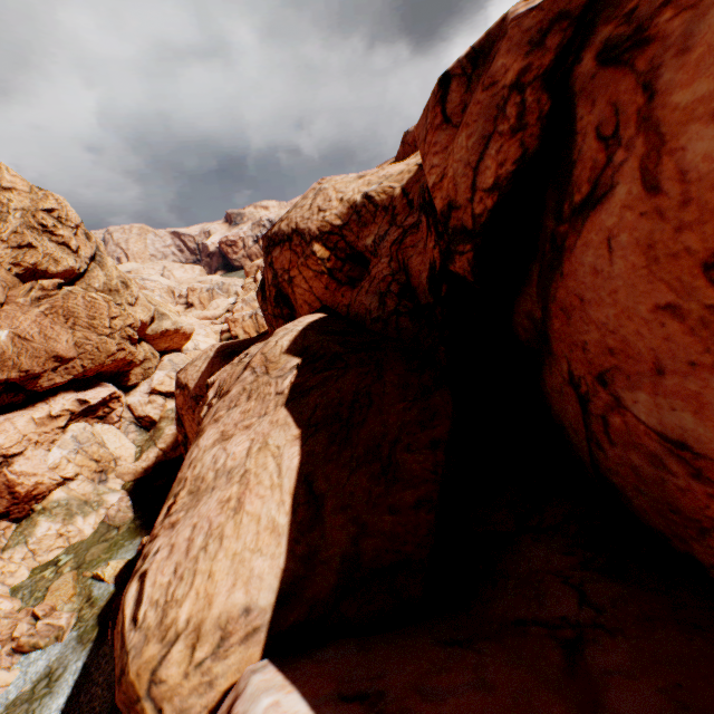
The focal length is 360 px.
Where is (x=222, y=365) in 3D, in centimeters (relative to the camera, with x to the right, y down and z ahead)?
(-986, 61, 2619)

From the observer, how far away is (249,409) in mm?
11750

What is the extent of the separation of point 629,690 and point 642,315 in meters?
5.08

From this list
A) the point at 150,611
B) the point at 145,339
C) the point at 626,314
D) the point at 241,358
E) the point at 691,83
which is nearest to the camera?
the point at 691,83

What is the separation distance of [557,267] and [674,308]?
3.16m

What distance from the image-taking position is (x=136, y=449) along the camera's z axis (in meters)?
41.8

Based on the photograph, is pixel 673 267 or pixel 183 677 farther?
pixel 183 677

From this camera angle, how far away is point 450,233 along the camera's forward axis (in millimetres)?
10367

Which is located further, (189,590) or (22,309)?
(22,309)

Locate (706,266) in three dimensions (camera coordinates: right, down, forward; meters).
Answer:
(4.50, -1.17, 4.59)

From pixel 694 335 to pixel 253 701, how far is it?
8.22 m

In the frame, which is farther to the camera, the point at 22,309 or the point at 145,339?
the point at 145,339

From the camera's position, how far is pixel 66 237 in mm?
37844

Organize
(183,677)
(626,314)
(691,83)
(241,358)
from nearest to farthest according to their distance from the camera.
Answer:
(691,83) < (626,314) < (183,677) < (241,358)

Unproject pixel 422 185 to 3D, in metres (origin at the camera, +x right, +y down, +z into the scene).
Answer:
(2.32, -6.09, 12.70)

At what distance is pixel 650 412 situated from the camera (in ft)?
19.1

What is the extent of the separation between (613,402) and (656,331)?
172 cm

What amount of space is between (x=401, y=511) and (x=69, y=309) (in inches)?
1639

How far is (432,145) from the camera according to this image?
32.8 feet

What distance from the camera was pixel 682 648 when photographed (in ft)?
15.3

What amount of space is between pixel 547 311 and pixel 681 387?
3829 millimetres

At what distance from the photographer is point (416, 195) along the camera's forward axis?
1339 centimetres

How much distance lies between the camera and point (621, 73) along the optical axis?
18.0 feet
